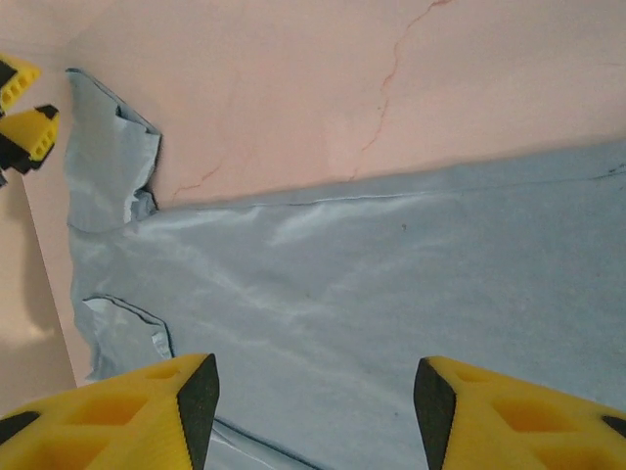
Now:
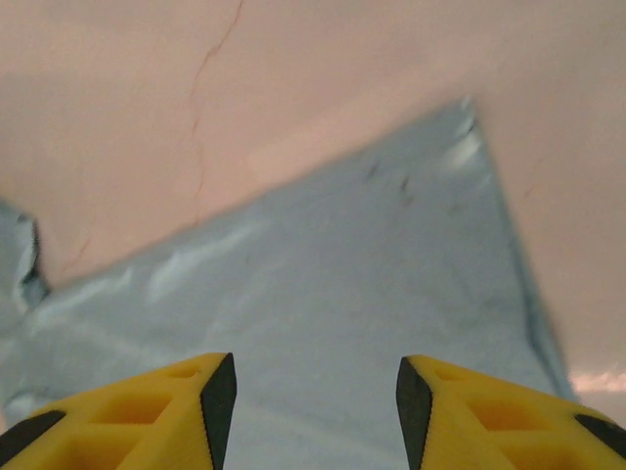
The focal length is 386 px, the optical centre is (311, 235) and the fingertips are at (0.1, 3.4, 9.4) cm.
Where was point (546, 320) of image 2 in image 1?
out of view
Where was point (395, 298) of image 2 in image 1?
[576, 309]
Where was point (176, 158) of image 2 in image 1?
[353, 107]
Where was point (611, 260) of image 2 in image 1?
out of view
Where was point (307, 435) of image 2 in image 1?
[405, 414]
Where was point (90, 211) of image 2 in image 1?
[229, 141]
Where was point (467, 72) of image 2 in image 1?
out of view
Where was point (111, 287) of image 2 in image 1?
[229, 220]
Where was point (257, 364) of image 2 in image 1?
[374, 334]
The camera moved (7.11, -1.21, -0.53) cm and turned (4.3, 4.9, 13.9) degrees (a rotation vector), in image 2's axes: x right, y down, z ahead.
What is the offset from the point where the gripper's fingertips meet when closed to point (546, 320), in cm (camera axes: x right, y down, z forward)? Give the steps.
Same point in image 1: out of view, so can't triangulate
Depth by eye ≈ 15.6 cm
Right of the camera = (x - centre x) * depth / focal length = (546 - 311) * 15.6 / 386 = 9.5 cm
Down from the camera = (y - centre y) * depth / focal length = (320 - 235) * 15.6 / 386 = 3.4 cm
Offset = (right, down, depth) - fingertips = (9.5, 3.4, 15.6) - (0.1, 3.4, 9.4) = (9.4, 0.0, 6.2) cm
Would the fingertips close on that exact spot? no
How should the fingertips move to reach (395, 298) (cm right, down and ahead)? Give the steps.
Same point in image 1: (576, 309)
Lens distortion: small
Corrected for the turn = (576, 309) rotated by (-4.3, -4.9, -13.9) degrees = (545, 275)
Parallax in x = 545 - 395 = 150 px
Pixels from centre = 545 - 311 = 234 px
Depth = (focal length * move right - pixels from centre * move ahead) / parallax = (386 * 7.11 - 234 * (-0.53)) / 150 = (2744.46 - (-124.02)) / 150 = 2868.48 / 150 = 19.1 cm
Right of the camera = (x - centre x) * depth / focal length = (395 - 311) * 19.1 / 386 = 4.2 cm
Down from the camera = (y - centre y) * depth / focal length = (298 - 235) * 19.1 / 386 = 3.1 cm
Offset = (right, down, depth) - fingertips = (4.2, 3.1, 19.1) - (0.1, 3.4, 9.4) = (4.1, -0.3, 9.7) cm
Would the fingertips close on that exact spot? no
